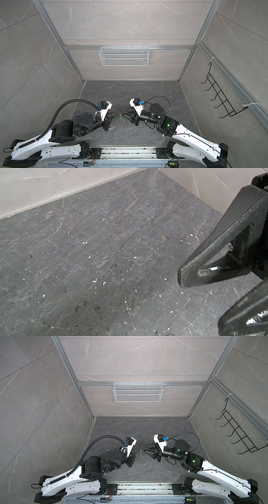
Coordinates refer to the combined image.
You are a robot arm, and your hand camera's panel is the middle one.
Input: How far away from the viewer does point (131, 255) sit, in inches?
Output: 23
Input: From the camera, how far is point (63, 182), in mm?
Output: 741
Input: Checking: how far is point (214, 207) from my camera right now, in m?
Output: 0.82
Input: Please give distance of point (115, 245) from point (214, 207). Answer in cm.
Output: 47
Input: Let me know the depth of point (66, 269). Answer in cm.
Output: 55
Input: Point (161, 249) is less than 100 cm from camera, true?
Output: Yes.
